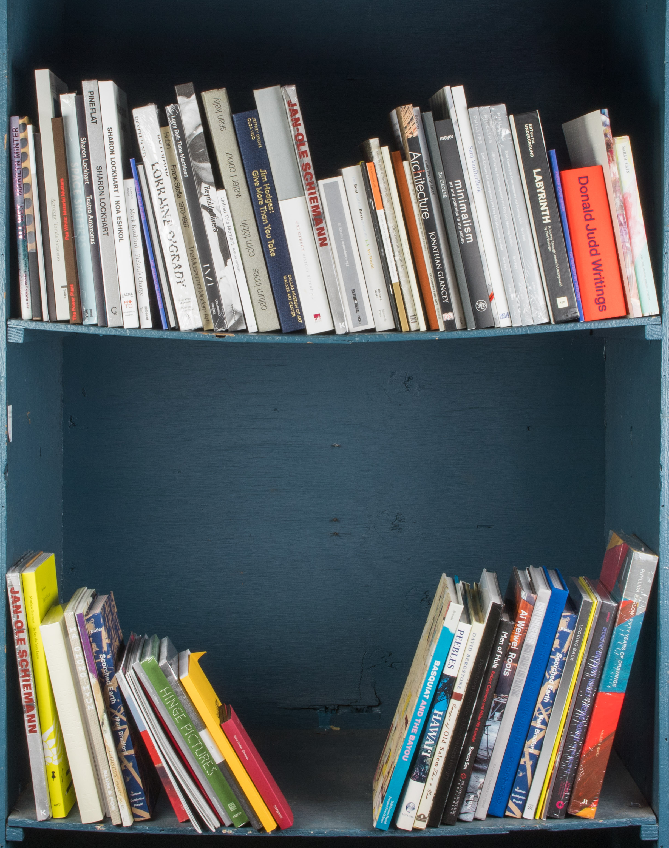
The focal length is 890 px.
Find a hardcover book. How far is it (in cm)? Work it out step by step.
Location: (613, 665)
Endpoints: (583, 817), (638, 540)
Size in pixels = sqrt((638 - 583)^2 + (817 - 540)^2) = 282 px
Physical size: about 31.7 cm
Depth = focal length * physical size / size in pixels = 890 * 31.7 / 282 = 100.0 cm
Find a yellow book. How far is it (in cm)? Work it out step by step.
Location: (44, 694)
Endpoints: (36, 559), (59, 816)
Size in pixels = sqrt((59 - 36)^2 + (816 - 559)^2) = 258 px
Physical size: about 29.2 cm
Depth = focal length * physical size / size in pixels = 890 * 29.2 / 258 = 100.7 cm
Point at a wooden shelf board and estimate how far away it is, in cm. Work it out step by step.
Location: (332, 341)
Endpoints: (12, 336), (658, 326)
Size in pixels = sqrt((658 - 12)^2 + (336 - 326)^2) = 646 px
Physical size: about 72.1 cm
Depth = focal length * physical size / size in pixels = 890 * 72.1 / 646 = 99.3 cm
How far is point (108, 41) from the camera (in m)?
1.179
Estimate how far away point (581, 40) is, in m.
1.177
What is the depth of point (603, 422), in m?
1.211
